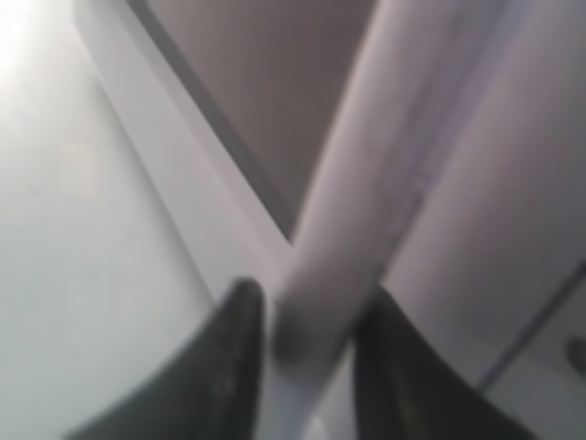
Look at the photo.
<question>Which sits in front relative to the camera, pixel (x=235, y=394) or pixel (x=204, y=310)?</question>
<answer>Pixel (x=235, y=394).</answer>
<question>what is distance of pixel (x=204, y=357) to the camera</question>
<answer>About 8.5 cm.</answer>
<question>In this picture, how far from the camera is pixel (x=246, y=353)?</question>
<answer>About 9.3 cm.</answer>
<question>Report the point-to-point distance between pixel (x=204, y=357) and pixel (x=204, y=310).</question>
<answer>About 14.3 cm.</answer>
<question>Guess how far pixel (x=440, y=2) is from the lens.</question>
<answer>About 7.3 cm.</answer>
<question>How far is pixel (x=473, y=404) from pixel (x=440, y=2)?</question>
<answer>About 5.3 cm.</answer>
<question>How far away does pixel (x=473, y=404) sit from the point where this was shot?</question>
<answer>About 7.7 cm.</answer>
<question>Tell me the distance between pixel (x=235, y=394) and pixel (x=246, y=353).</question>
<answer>About 1.7 cm.</answer>
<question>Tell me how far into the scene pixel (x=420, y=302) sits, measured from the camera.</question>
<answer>About 11.3 cm.</answer>
